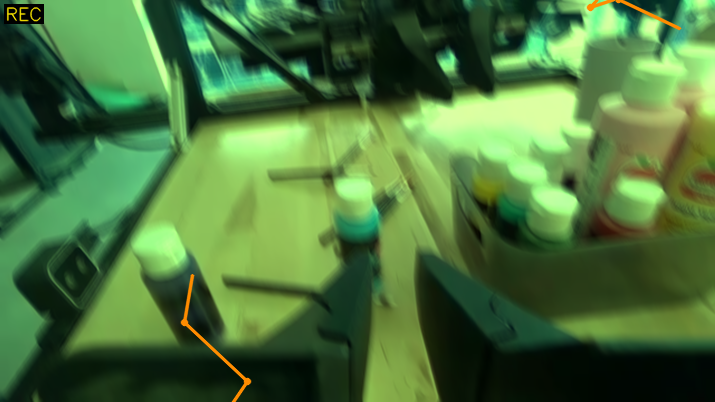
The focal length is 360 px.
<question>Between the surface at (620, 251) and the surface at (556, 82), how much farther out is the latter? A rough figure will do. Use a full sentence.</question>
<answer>Measured from the camera, the surface at (556, 82) sits behind the surface at (620, 251) by 50 centimeters.</answer>
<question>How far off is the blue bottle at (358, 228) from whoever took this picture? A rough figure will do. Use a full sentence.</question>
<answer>In camera coordinates, the blue bottle at (358, 228) has a depth of 26 centimeters.</answer>
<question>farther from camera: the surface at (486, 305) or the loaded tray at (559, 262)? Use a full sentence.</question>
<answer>In terms of distance to the camera, between the surface at (486, 305) and the loaded tray at (559, 262) the larger belongs to the loaded tray at (559, 262).</answer>
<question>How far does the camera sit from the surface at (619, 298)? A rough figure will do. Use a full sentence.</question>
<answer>The distance between the lens and the surface at (619, 298) is 26 centimeters.</answer>
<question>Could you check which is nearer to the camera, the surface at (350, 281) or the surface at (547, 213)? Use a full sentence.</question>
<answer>Comparing the surface at (350, 281) with the surface at (547, 213), the nearer to the camera is the surface at (350, 281).</answer>
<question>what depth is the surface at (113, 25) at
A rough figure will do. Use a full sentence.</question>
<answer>Looking through the camera, the surface at (113, 25) is about 303 centimeters away.</answer>
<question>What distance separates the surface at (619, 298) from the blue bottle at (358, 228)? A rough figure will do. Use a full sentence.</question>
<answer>distance from the surface at (619, 298) to the blue bottle at (358, 228) is roughly 20 centimeters</answer>
